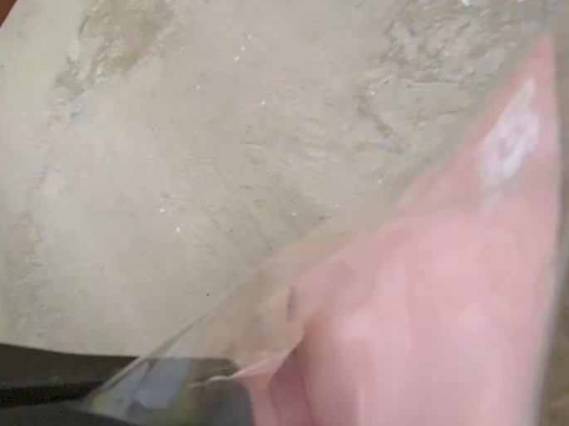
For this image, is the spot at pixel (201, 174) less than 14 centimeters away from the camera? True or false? false
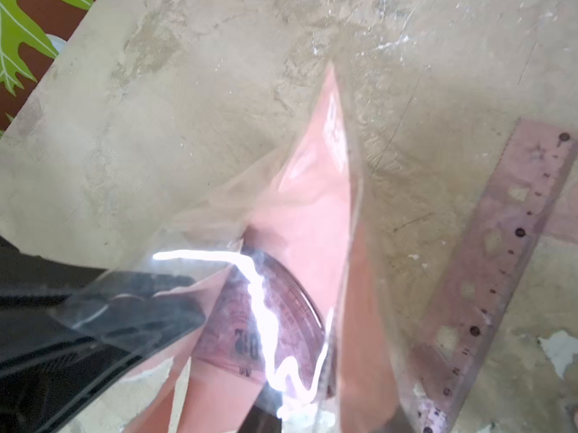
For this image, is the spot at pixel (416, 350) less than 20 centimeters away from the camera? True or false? true
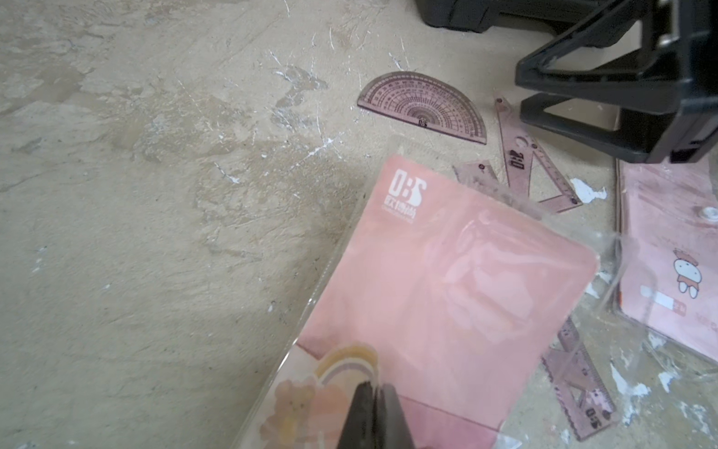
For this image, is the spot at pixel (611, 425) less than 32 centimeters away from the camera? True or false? true
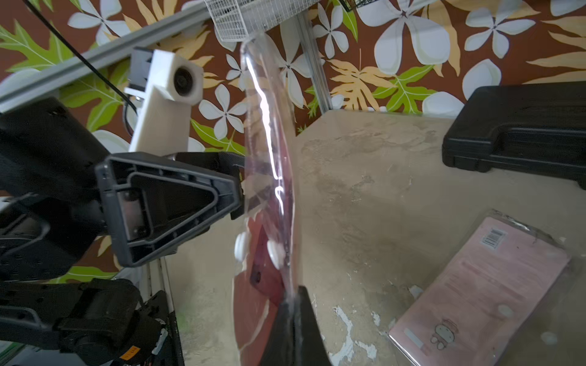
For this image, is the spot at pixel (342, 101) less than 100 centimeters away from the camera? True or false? true
